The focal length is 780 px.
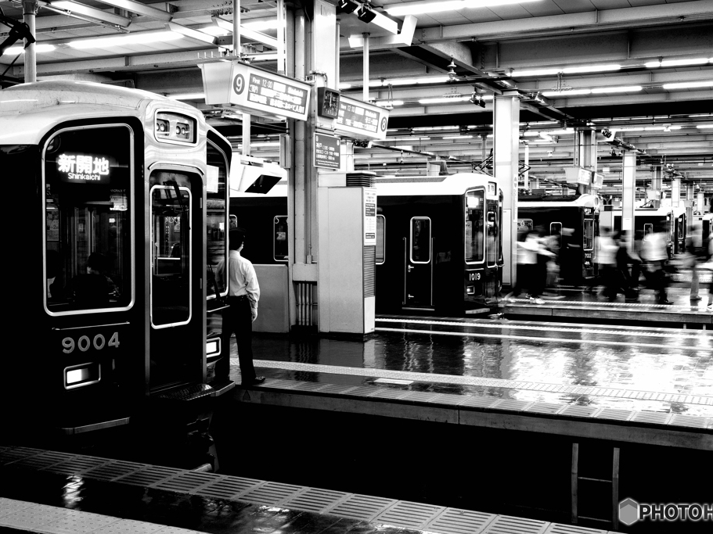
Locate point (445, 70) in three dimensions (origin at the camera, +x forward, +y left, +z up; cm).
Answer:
(1816, -207, 455)

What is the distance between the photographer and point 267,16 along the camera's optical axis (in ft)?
46.3

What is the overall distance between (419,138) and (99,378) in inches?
984

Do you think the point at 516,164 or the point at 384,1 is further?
the point at 516,164

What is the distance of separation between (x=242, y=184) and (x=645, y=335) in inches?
275

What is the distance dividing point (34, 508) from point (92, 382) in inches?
52.8

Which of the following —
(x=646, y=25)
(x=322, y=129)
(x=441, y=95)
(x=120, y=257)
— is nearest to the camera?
(x=120, y=257)

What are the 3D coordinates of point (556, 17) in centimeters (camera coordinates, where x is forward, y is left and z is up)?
(1473, -376, 469)

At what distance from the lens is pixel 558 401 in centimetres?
756

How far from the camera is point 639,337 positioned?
492 inches

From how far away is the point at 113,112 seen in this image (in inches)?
262

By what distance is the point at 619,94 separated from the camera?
21.8 meters

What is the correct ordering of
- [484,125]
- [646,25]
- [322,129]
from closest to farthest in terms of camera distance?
[322,129] → [646,25] → [484,125]

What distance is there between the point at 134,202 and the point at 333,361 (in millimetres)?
3948

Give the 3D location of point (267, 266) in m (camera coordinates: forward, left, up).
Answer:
(12.50, 1.42, 0.01)

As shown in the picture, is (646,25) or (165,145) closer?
(165,145)

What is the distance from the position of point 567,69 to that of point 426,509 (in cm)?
1443

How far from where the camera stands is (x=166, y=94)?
2027cm

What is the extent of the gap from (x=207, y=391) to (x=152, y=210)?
1765 mm

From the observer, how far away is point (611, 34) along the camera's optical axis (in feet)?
54.2

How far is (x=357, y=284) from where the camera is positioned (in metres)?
11.9

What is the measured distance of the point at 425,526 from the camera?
5137 mm

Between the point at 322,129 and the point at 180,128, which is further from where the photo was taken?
the point at 322,129
